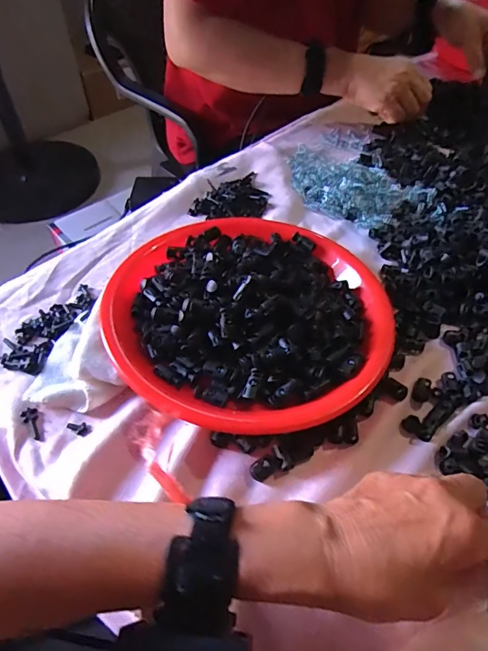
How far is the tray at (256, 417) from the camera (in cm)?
40.6
